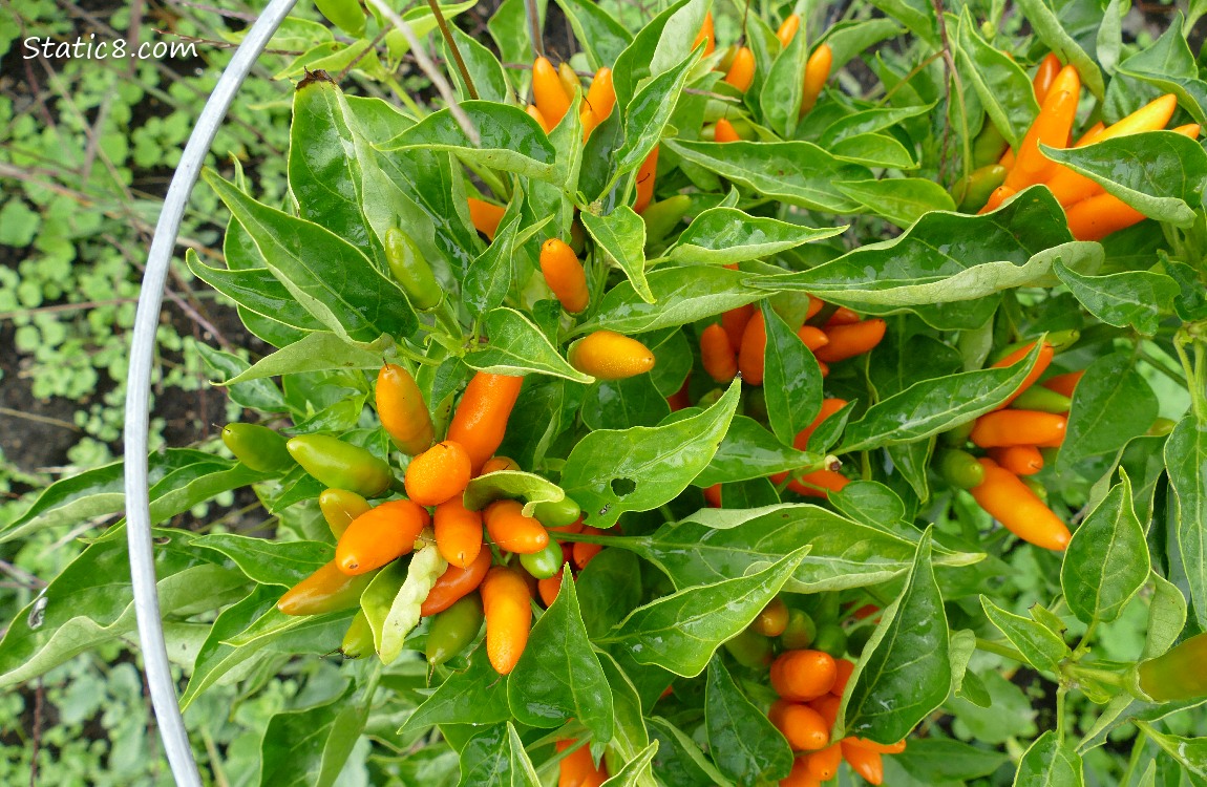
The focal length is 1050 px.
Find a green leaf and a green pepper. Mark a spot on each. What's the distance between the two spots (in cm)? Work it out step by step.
Green leaf: pixel (780, 537), depth ≈ 26.6 cm
Green pepper: pixel (340, 464), depth ≈ 24.1 cm
Gap across the image ≈ 10.7 cm
Depth gap = 26.6 - 24.1 = 2.5 cm
Total distance = sqrt(gap across the image^2 + depth gap^2) = sqrt(10.7^2 + 2.5^2) = 11.0 cm
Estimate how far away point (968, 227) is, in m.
0.261
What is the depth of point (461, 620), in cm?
24.8
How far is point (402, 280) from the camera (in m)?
0.239
